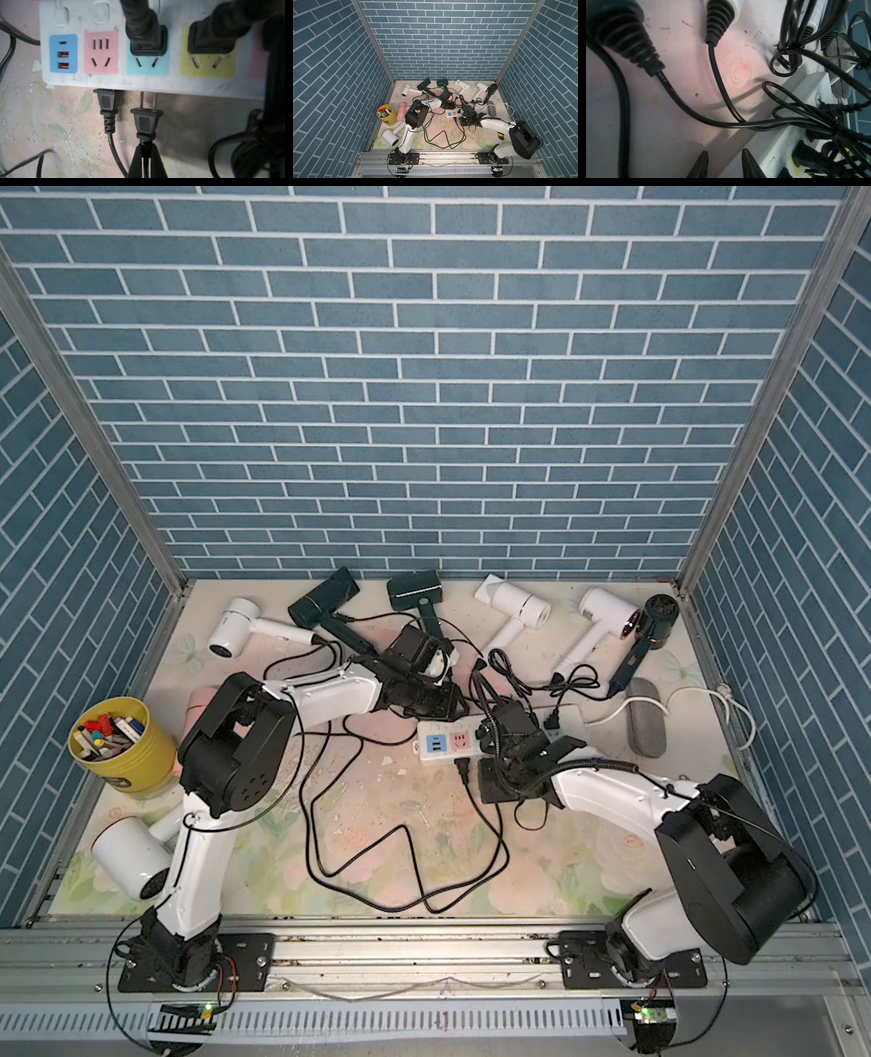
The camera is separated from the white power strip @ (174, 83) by 74 mm.
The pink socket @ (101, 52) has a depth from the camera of 84 mm.
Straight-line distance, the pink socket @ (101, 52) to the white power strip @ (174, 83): 64 mm.
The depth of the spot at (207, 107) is 97 mm.
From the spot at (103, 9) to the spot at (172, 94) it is 94 mm.
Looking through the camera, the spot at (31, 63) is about 150 mm away.
